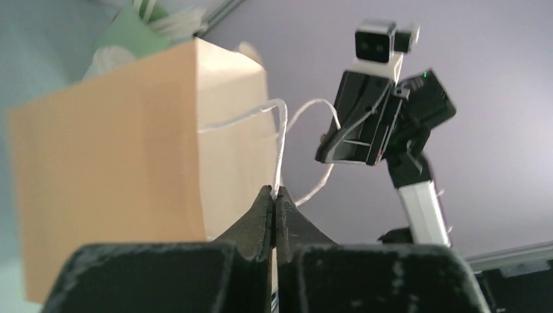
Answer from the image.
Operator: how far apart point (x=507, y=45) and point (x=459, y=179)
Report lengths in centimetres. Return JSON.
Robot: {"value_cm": 34.1}
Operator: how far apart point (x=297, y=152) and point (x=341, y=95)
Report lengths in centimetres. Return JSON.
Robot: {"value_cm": 62.0}
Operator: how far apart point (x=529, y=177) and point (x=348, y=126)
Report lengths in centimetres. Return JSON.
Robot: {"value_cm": 67.6}
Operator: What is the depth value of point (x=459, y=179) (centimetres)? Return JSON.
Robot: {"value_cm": 75.4}
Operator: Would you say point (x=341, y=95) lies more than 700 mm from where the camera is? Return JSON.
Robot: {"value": false}
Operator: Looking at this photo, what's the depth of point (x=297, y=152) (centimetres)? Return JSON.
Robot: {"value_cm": 94.5}
